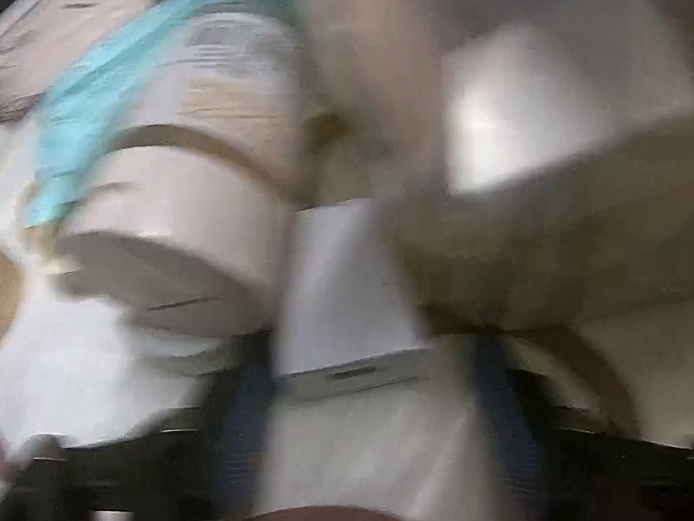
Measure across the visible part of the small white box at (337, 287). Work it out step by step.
Physical size ~ 5.1 cm
Edge pixels: (320, 207), (360, 391)
Size in the image = sqrt((360 - 320)**2 + (391 - 207)**2) = 188 px
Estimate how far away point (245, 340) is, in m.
0.100
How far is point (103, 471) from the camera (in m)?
0.060
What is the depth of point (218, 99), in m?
0.093
